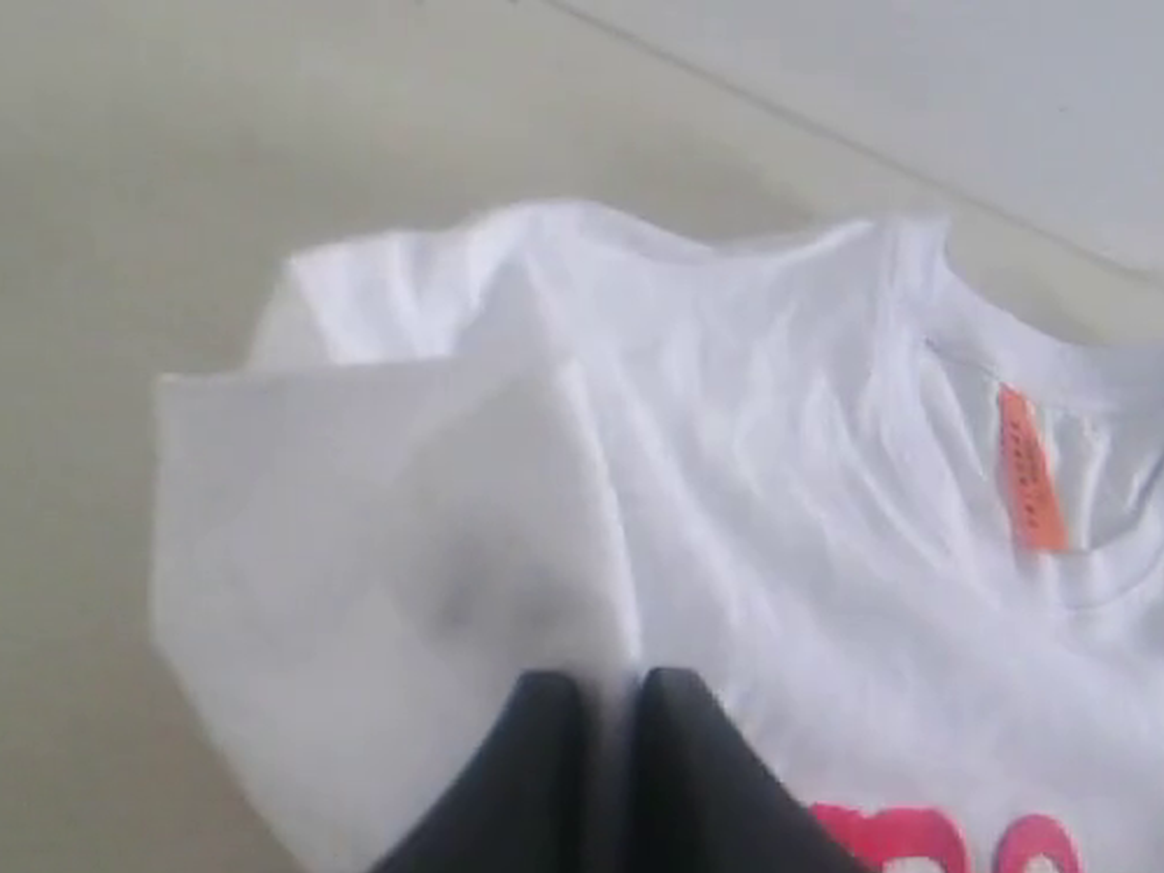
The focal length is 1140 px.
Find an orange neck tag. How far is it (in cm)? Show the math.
Position in the image: (1020, 455)
Edges: (1002, 387), (1044, 549)
Size in the image = sqrt((1044 - 1002)**2 + (549 - 387)**2) = 167 px
Actual size ~ 5.2 cm
Depth = focal length * actual size / size in the image = 1140 * 5.2 / 167 = 35.5 cm
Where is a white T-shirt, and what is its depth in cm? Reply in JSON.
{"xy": [1092, 746], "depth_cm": 33.1}
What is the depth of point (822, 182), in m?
0.35
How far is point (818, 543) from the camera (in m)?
0.29
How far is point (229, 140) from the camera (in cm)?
24.4
